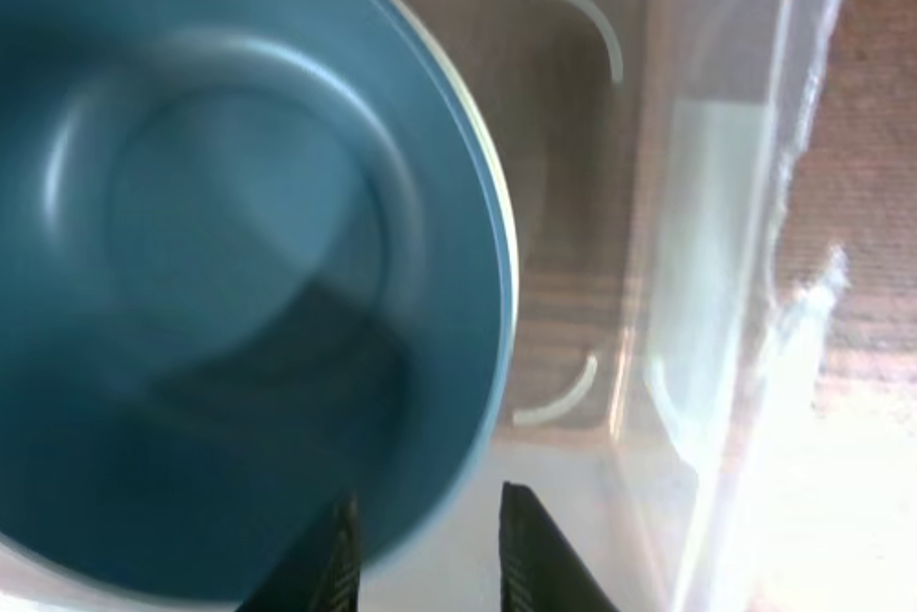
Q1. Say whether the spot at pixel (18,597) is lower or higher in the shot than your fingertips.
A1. lower

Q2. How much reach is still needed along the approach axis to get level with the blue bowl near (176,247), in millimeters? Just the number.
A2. 113

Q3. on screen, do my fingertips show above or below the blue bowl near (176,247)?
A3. below

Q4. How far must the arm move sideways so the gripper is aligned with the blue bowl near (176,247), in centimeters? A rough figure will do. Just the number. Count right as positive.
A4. -8

